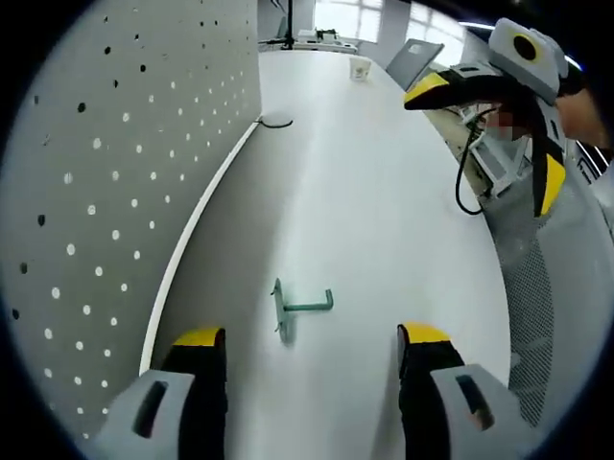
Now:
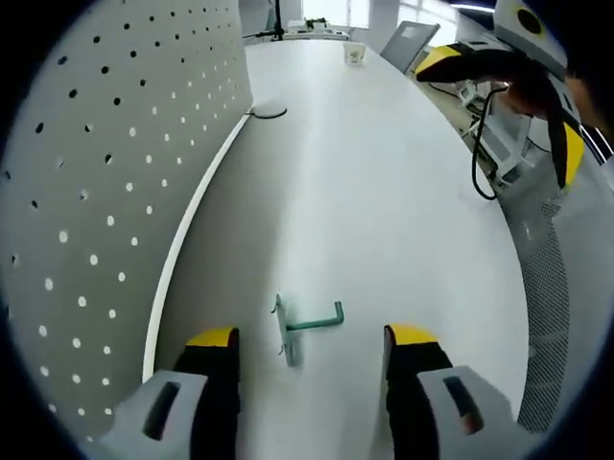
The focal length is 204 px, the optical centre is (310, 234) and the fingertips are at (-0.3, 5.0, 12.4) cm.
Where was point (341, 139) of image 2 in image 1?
[340, 151]
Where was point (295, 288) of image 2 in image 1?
[292, 276]
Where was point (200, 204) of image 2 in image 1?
[201, 216]
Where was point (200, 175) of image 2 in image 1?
[203, 186]
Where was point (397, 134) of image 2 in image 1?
[392, 150]
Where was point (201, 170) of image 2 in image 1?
[208, 177]
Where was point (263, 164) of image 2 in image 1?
[267, 171]
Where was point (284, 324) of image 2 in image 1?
[281, 304]
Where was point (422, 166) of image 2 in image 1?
[412, 181]
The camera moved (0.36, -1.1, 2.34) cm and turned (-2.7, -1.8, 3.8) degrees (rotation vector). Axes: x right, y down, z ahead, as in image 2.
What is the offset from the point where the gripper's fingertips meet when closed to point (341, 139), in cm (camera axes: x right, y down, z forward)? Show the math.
In image 1: (340, 151)
Lens distortion: small
With the camera's turn undone = (340, 151) rotated by (2.7, 1.8, -3.8) degrees = (341, 137)
Parallax in y = 137 - 139 = -2 px, too small to triangulate
Estimated depth ≈ 22.3 cm
Right of the camera ≈ 3.7 cm
Down from the camera ≈ -11.4 cm
Offset = (right, down, depth) - fingertips = (3.7, -11.4, 22.3) - (-0.3, 5.0, 12.4) = (4.0, -16.4, 9.9) cm
Between the fingers? no
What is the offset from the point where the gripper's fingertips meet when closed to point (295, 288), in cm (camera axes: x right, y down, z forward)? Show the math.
In image 1: (292, 276)
Lens distortion: small
With the camera's turn undone = (292, 276) rotated by (2.7, 1.8, -3.8) degrees = (301, 267)
Parallax in y = 267 - 288 = -21 px
Pixels from centre = 267 - 234 = 33 px
Depth = (focal length · move down - pixels from centre · move ahead) / parallax = (204 · (-1.1) - 33 · 2.34) / (-21) = (-224.4 - 77.22) / (-21) = -301.62 / (-21) = 14.4 cm
Right of the camera = (x - centre x) · depth / focal length = (295 - 310) · 14.4 / 204 = -1.1 cm
Down from the camera = (y - centre y) · depth / focal length = (288 - 234) · 14.4 / 204 = 3.8 cm
Offset = (right, down, depth) - fingertips = (-1.1, 3.8, 14.4) - (-0.3, 5.0, 12.4) = (-0.8, -1.2, 2.0) cm
Between the fingers? no
